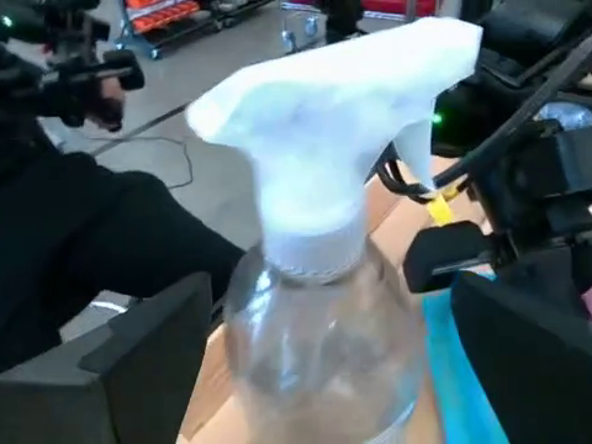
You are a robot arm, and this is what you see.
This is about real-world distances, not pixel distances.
As the crow flies, the spot at pixel column 152, row 141 to the spot at pixel column 460, row 397 is 2.53 m.
When the spot at pixel column 460, row 397 and the spot at pixel column 152, row 141 are compared by camera distance, the farther is the spot at pixel column 152, row 141.
The camera sees the spot at pixel column 373, row 65 at a depth of 0.09 m.
The z-distance from the camera to the spot at pixel column 186, row 259 is 0.68 m.
